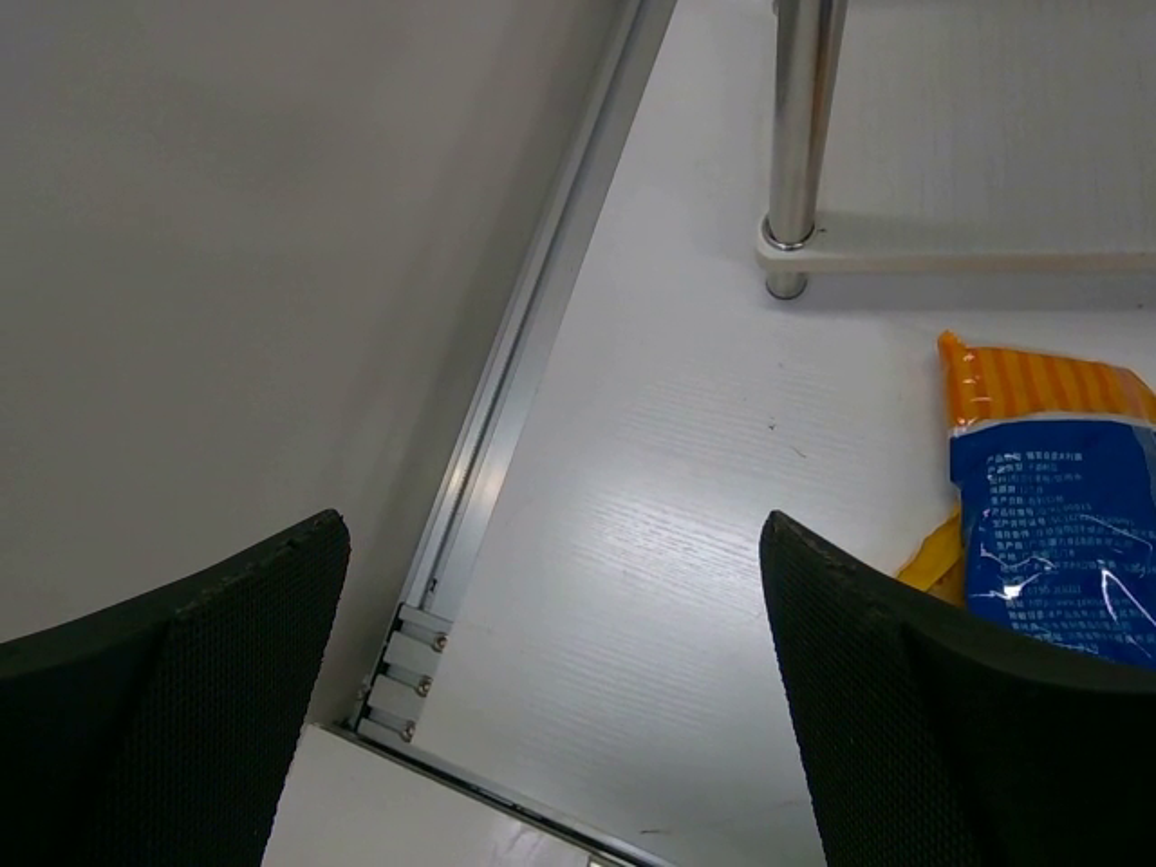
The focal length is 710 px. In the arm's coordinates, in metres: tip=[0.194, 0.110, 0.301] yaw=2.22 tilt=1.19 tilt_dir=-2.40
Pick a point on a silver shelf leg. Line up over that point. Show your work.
Silver shelf leg: at (808, 26)
Going straight down, the gripper lands at: (677, 610)
Error right in the image ≈ 0.074 m
Error up in the image ≈ 0.195 m
Image right, in the arm's axes = (cos(yaw), sin(yaw)) = (cos(2.22), sin(2.22)) = (-0.605, 0.797)
Image up, in the arm's axes = (-sin(yaw), cos(yaw)) = (-0.797, -0.605)
Move = error right × image right + error up × image up = 0.074 × (-0.605, 0.797) + 0.195 × (-0.797, -0.605) = (-0.200, -0.059) m
Goal = tip + move = (0.194, 0.110) + (-0.200, -0.059) = (-0.006, 0.051) m
Length of the move = √((-0.200)² + (-0.059)²) = 0.209 m
Lined up to begin with (within 0.02 m)? 0.209 ≥ 0.02, so no
